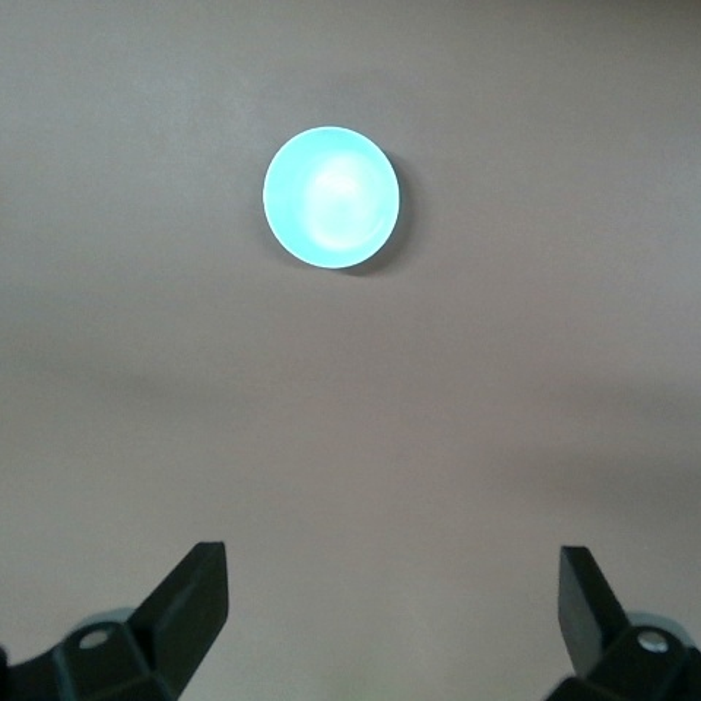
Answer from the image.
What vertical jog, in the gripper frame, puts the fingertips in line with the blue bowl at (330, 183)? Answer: You'd move 175 mm up.
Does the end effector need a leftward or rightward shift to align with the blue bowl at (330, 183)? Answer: I'd say left.
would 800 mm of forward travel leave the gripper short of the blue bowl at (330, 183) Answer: no
